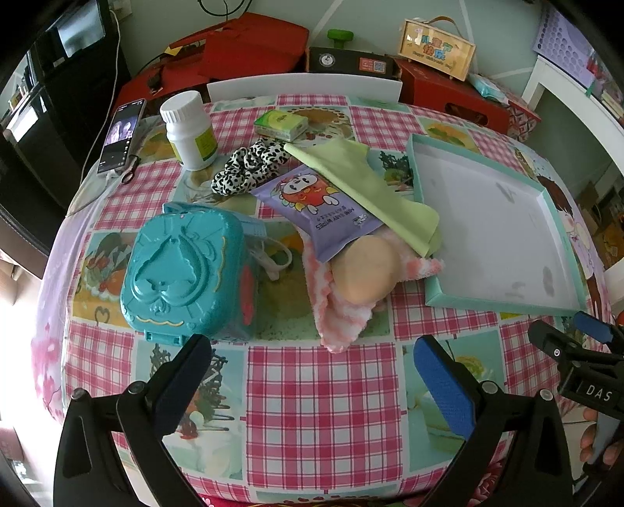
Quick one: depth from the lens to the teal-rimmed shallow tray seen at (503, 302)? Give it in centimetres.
Approx. 17.4 cm
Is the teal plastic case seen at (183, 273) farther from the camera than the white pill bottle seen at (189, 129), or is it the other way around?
The white pill bottle
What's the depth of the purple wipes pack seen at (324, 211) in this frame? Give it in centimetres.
Approx. 17.7 cm
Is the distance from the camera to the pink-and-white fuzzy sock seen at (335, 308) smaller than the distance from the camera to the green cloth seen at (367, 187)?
Yes
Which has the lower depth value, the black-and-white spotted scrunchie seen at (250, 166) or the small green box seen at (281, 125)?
The black-and-white spotted scrunchie
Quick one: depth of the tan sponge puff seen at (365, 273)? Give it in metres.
Approx. 0.154 m
